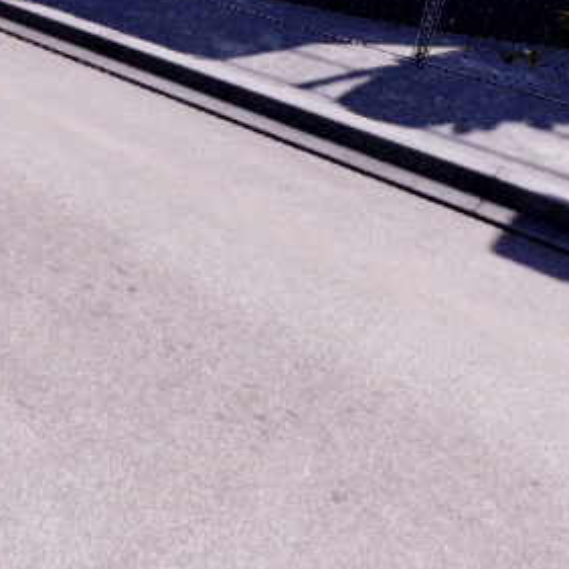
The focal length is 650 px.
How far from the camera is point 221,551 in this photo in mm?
2982

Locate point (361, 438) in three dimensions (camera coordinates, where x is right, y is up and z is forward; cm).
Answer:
(39, -80, 369)

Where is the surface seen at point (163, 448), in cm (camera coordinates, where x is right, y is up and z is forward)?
(-63, -81, 334)

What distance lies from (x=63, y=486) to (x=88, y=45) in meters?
6.63

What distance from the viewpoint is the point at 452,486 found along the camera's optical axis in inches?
140

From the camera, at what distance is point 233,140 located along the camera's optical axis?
6.57 meters

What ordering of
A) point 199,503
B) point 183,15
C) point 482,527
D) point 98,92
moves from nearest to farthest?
point 199,503, point 482,527, point 98,92, point 183,15

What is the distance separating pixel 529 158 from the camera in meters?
8.00

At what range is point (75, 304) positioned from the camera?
13.3ft

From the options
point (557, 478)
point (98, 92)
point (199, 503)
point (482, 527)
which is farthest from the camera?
point (98, 92)

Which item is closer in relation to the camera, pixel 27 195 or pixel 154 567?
pixel 154 567

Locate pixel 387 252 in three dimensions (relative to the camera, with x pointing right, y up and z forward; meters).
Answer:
(0.79, 0.29, 5.32)

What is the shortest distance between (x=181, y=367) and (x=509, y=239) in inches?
133

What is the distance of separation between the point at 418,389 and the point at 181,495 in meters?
1.62

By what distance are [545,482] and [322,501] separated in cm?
124

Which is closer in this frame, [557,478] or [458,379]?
[557,478]

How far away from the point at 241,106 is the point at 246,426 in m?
4.59

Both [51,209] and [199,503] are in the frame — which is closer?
[199,503]

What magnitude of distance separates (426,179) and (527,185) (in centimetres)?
88

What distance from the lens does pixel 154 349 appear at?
389cm

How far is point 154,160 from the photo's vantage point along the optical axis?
588 cm

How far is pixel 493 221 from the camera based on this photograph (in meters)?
6.00

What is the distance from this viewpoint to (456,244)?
5636 millimetres
